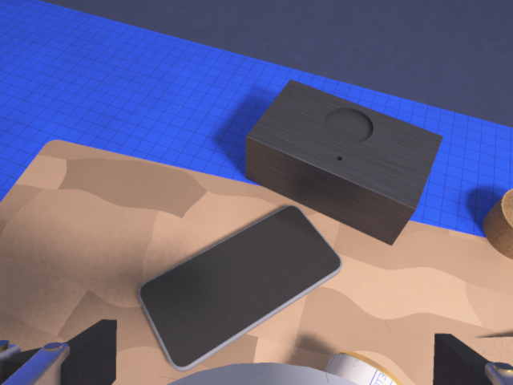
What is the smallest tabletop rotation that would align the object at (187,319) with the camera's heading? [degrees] 55°
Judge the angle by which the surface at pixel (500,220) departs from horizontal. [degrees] 90°
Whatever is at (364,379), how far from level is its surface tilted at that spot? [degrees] 13°
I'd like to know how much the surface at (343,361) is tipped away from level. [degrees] 50°
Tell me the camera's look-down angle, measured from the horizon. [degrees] 55°
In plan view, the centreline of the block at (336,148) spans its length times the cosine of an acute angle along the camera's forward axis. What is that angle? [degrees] 63°
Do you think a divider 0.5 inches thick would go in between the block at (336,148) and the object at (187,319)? Nope
